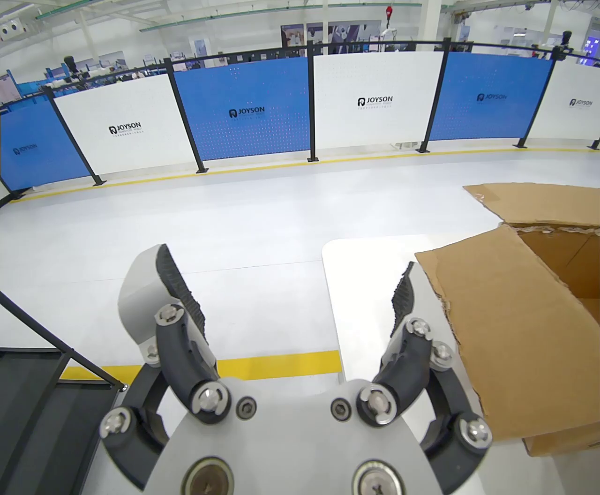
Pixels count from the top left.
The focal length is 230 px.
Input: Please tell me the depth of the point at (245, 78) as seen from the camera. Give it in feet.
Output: 7.0 feet.
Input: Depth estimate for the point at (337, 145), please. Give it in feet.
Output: 8.5 feet.
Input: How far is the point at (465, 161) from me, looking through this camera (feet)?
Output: 7.9 feet.
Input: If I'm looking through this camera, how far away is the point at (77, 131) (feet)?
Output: 7.3 feet.
